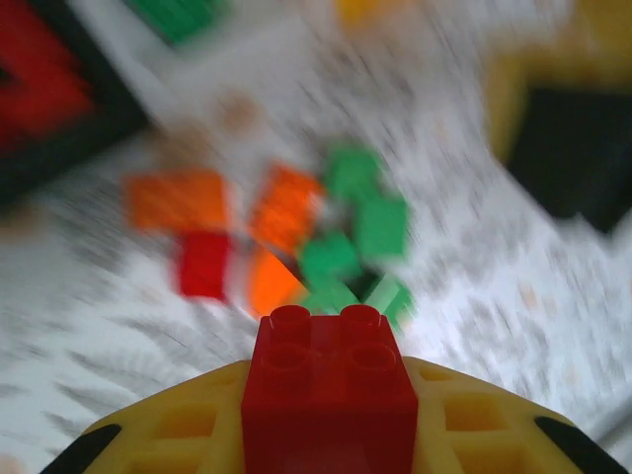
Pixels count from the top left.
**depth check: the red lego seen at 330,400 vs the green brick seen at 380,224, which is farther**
The green brick

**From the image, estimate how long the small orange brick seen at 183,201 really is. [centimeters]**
5.5 cm

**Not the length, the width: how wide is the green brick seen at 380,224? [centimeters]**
3.2 cm

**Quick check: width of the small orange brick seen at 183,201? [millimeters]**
35 mm

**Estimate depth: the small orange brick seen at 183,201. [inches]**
8.8 in

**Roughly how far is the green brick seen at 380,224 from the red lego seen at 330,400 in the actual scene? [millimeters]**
172 mm

